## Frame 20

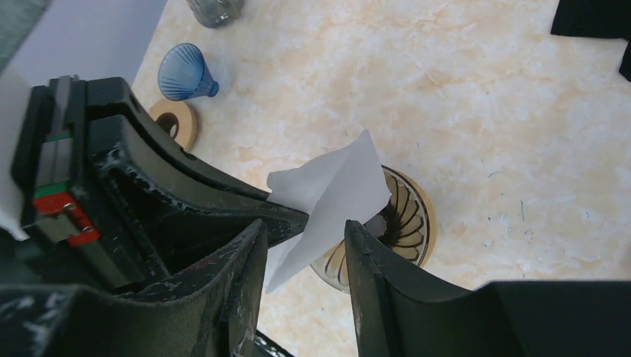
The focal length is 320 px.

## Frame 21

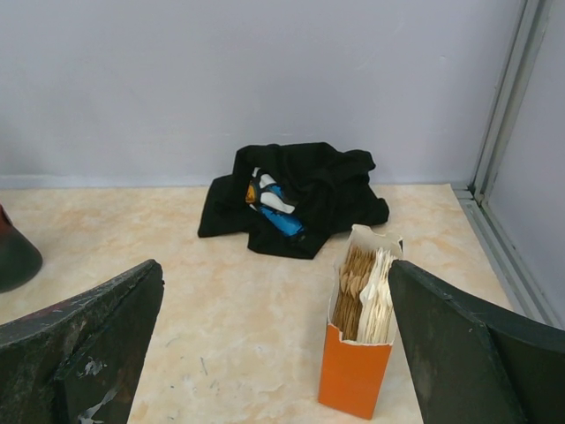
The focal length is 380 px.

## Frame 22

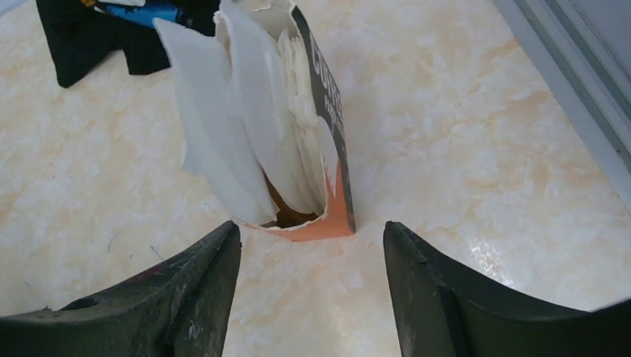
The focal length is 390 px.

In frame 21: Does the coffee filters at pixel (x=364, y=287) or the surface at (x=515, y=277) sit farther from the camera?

surface at (x=515, y=277)

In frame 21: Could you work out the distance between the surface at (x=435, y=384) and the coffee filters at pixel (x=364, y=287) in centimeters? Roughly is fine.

26

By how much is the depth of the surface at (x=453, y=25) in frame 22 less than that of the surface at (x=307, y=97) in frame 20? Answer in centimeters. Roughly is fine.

18

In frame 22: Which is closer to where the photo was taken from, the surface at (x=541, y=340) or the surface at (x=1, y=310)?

surface at (x=541, y=340)

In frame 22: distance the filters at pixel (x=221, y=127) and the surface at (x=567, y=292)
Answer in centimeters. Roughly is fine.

27

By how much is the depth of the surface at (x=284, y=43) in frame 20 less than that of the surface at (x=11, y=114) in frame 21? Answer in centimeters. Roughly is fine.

16

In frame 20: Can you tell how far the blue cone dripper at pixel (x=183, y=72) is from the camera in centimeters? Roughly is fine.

52

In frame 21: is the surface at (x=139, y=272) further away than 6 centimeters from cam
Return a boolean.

true

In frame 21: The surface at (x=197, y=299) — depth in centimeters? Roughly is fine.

51

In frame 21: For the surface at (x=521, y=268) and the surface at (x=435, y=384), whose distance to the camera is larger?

surface at (x=521, y=268)

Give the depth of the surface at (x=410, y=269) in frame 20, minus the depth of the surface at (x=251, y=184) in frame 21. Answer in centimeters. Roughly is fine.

-52

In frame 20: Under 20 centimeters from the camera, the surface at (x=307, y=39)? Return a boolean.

false

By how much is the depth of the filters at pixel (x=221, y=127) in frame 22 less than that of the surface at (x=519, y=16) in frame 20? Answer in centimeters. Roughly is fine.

25

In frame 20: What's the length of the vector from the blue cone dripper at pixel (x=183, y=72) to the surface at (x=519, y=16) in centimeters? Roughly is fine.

50

